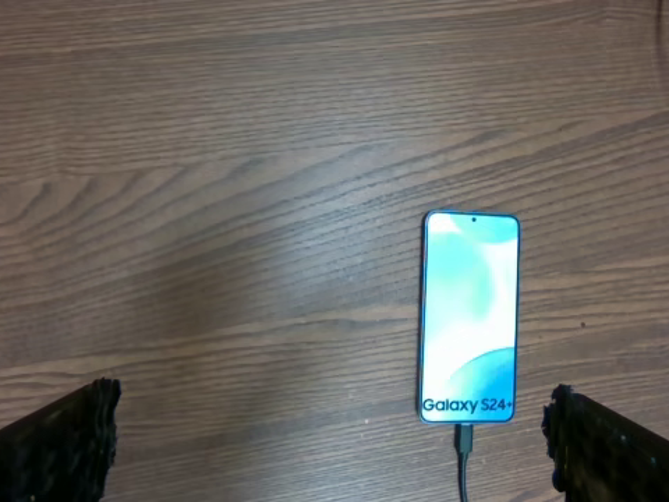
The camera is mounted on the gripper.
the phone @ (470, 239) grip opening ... 74 mm.
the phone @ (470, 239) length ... 157 mm.
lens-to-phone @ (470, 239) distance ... 340 mm.
